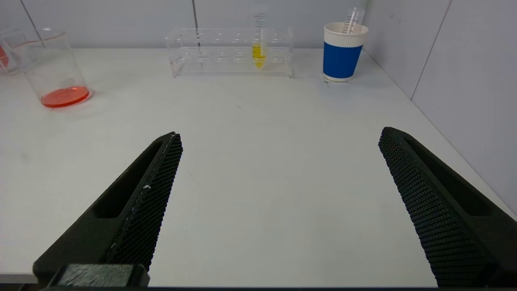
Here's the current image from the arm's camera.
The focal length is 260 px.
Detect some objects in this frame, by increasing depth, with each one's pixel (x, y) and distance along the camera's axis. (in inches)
1. clear plastic cup: [45, 57], 15.0 in
2. blue paper cup: [342, 51], 18.1 in
3. clear plastic tube: [259, 11], 24.5 in
4. clear plastic tube: [355, 15], 24.6 in

